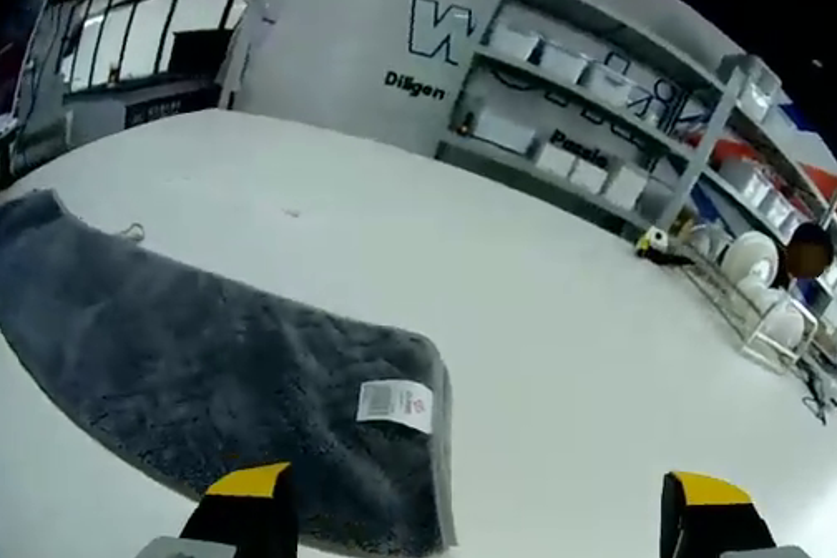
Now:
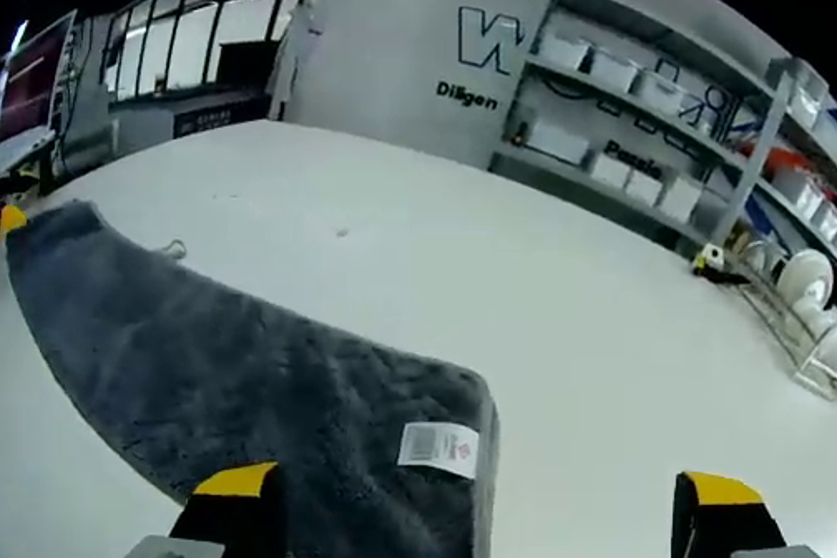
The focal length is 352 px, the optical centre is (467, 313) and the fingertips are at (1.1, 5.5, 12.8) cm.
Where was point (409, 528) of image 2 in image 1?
[371, 482]
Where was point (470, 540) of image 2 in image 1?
[431, 491]
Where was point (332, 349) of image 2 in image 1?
[288, 318]
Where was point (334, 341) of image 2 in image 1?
[290, 310]
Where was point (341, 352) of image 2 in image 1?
[297, 322]
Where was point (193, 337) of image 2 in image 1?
[154, 314]
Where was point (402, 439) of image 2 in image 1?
[360, 397]
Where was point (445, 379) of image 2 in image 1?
[396, 342]
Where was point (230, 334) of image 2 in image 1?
[189, 308]
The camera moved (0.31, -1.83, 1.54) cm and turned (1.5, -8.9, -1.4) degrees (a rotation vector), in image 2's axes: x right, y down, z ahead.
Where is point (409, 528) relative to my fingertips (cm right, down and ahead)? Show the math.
Match in image 1: (371, 482)
Lens distortion: too large to triangulate
Depth by eye ≈ 15.9 cm
Right of the camera ≈ -3.1 cm
Down from the camera ≈ 11.4 cm
Offset = (right, down, depth) − fingertips = (-3.1, 11.4, 15.9) − (1.1, 5.5, 12.8) = (-4.2, 5.9, 3.1) cm
Is that point where the fingertips would close? no
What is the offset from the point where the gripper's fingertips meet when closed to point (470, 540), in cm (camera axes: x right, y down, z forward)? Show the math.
Match in image 1: (431, 491)
Lens distortion: too large to triangulate
Depth by eye ≈ 16.2 cm
Right of the camera ≈ 0.2 cm
Down from the camera ≈ 12.3 cm
Offset = (right, down, depth) − fingertips = (0.2, 12.3, 16.2) − (1.1, 5.5, 12.8) = (-0.9, 6.8, 3.4) cm
Is that point where the fingertips would close? no
